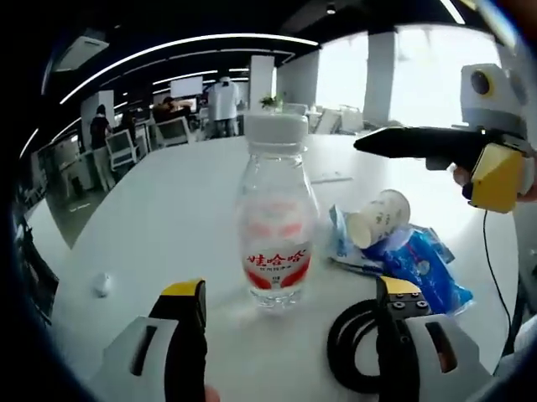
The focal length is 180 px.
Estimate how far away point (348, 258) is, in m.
0.216
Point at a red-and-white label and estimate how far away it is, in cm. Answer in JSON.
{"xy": [271, 268], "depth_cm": 10.7}
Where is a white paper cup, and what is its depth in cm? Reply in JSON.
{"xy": [370, 225], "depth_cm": 19.7}
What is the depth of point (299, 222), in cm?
9.9
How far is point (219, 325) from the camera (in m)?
0.145
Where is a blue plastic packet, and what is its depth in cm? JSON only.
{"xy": [409, 255], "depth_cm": 19.2}
